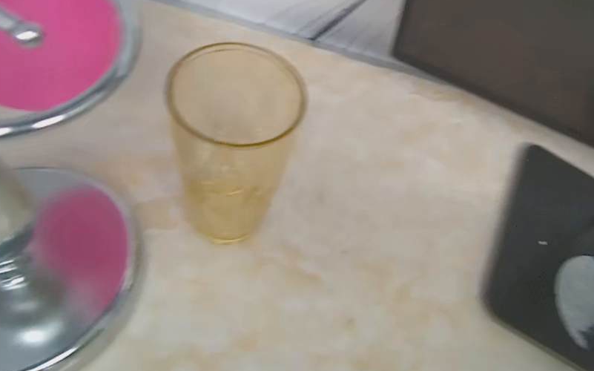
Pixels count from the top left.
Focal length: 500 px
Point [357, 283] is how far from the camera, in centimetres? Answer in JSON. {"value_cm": 40.9}
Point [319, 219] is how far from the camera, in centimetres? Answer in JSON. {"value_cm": 43.0}
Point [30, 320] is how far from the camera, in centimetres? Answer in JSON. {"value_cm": 34.5}
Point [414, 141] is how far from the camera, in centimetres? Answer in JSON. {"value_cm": 48.3}
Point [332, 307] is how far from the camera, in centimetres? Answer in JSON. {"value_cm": 39.7}
